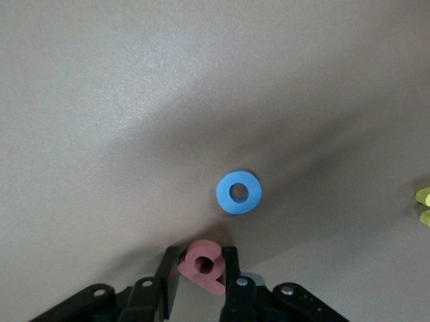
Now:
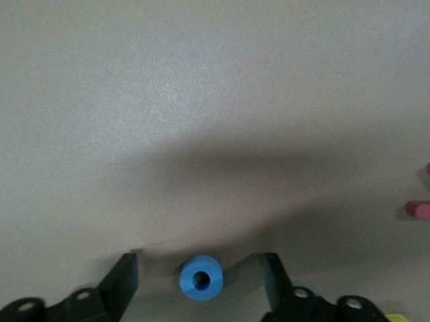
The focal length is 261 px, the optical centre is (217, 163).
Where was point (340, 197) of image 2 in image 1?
[362, 73]
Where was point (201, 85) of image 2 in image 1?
out of view
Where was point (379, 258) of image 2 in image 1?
[414, 129]
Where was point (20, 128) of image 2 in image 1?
[11, 79]
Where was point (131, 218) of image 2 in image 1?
[151, 147]
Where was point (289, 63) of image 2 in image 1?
out of view
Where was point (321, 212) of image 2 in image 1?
[345, 94]
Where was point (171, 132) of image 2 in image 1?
[171, 44]
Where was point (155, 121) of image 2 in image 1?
[151, 35]
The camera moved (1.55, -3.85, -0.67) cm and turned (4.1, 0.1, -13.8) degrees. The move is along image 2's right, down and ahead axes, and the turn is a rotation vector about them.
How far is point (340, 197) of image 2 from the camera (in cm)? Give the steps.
Same point in image 1: (362, 73)
Lens distortion: small
Corrected for the turn = (362, 73) rotated by (-4.1, -0.1, 13.8) degrees = (374, 129)
Disparity in y = 129 - 197 = -68 px
Pixels from centre = 129 - 163 = -34 px
Depth = (focal length · move down - pixels from centre · move ahead) / disparity = (261 · (-3.85) - (-34) · (-0.67)) / (-68) = (-1004.85 - 22.78) / (-68) = -1027.63 / (-68) = 15.1 cm
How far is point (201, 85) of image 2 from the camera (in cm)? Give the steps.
Same point in image 1: out of view, so can't triangulate
Depth ≈ 14.0 cm
